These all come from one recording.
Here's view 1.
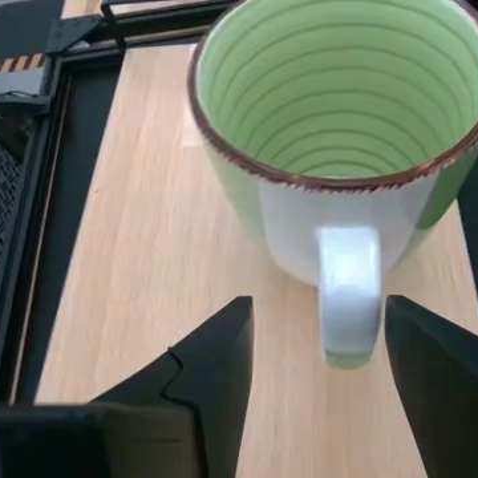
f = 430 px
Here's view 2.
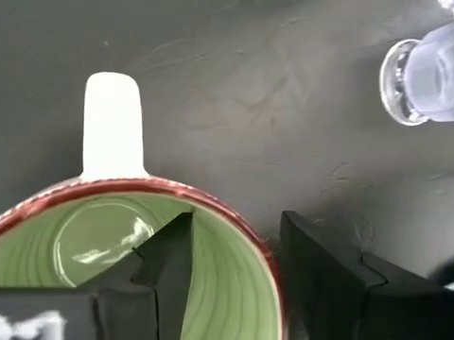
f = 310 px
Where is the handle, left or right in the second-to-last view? right
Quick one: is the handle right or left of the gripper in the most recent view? left
